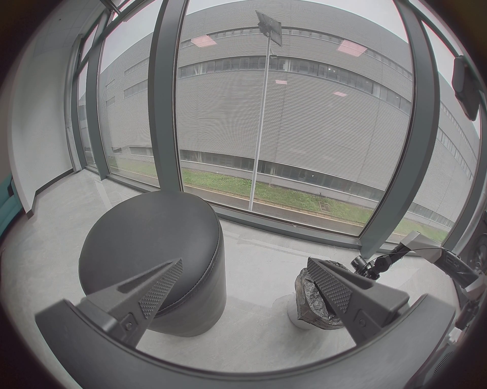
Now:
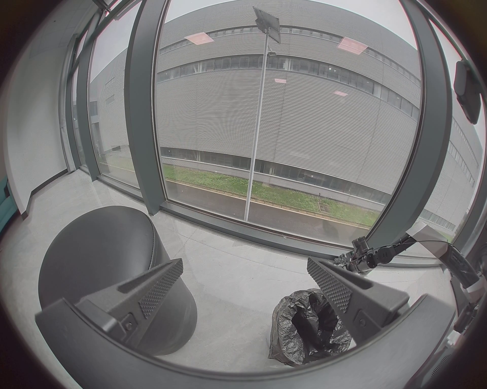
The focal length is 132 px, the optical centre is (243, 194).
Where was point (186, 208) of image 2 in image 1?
hidden
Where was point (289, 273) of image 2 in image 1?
[300, 256]
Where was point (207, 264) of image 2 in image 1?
[229, 250]
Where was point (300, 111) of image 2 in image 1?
[308, 118]
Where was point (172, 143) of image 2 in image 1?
[192, 143]
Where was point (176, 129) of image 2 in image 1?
[197, 131]
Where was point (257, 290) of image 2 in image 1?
[274, 271]
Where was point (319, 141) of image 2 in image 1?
[323, 143]
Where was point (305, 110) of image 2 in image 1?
[312, 117]
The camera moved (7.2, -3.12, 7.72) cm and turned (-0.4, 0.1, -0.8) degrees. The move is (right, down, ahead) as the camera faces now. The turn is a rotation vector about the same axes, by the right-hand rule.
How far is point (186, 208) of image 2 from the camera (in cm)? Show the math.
Match in image 1: hidden, so can't triangulate
Estimated depth ≈ 66.6 cm
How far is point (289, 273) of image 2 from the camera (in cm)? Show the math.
Match in image 1: (300, 256)
Lens distortion: too large to triangulate
Estimated depth ≈ 45.0 cm
